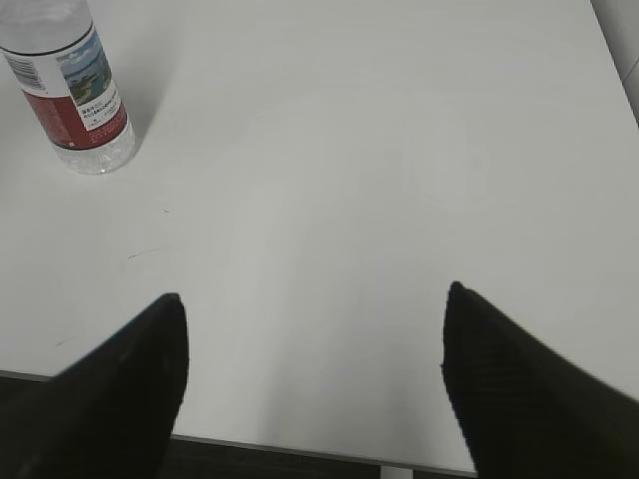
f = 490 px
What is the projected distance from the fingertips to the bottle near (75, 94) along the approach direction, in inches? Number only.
10.4

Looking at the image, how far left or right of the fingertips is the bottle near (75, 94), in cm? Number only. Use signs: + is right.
-16.8

